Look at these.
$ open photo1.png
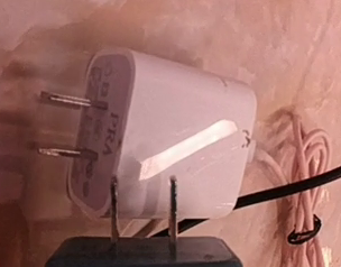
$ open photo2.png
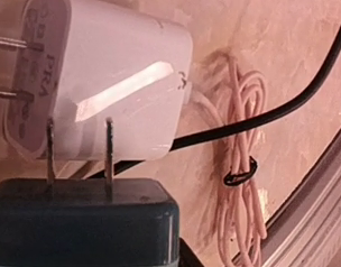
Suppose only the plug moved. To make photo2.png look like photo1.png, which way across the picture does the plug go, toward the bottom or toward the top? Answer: Toward the bottom.
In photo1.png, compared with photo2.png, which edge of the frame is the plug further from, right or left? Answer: Left.
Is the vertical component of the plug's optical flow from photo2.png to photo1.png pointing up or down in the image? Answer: Down.
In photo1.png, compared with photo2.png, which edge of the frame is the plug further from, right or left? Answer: Left.
